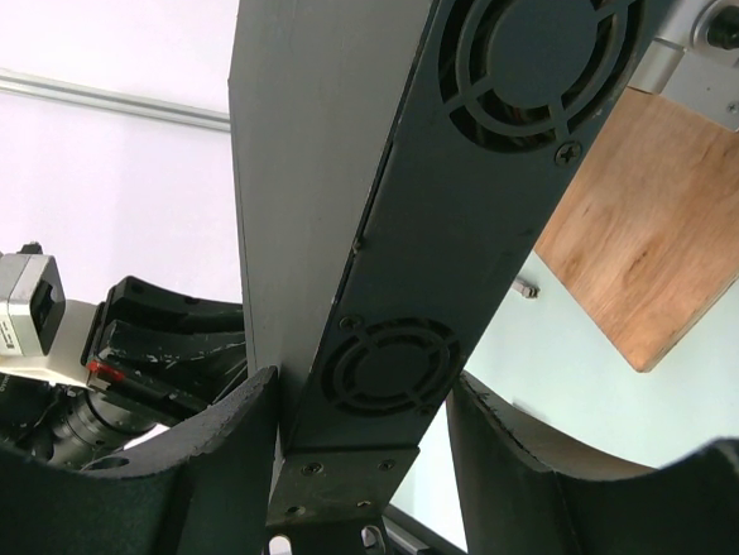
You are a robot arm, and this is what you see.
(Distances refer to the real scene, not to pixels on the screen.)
The Euclidean distance from point x=641, y=120 to point x=492, y=5 measures 38.3 cm.
The z-distance from the camera to point x=641, y=120 is 39.5 cm.
Point x=133, y=315 is at a depth of 30.0 cm.
A straight line from point x=209, y=196 to point x=133, y=315 would be 72.2 cm long.
In camera coordinates, point x=281, y=435 has a depth of 14.0 cm.
